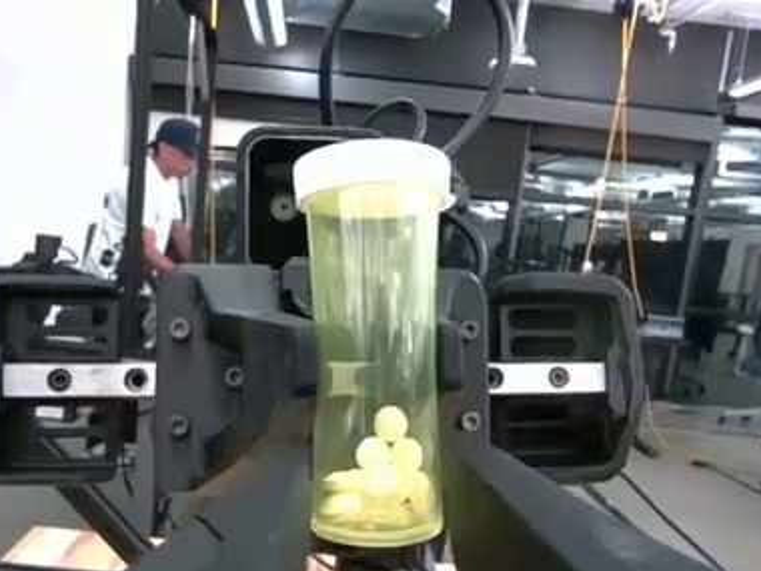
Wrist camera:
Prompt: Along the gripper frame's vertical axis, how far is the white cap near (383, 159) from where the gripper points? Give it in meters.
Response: Up by 0.049 m

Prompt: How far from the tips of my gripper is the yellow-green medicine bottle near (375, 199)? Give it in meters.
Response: 0.044 m

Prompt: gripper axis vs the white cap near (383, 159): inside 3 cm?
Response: No

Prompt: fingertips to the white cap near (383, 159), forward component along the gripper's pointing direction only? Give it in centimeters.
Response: 0.9 cm

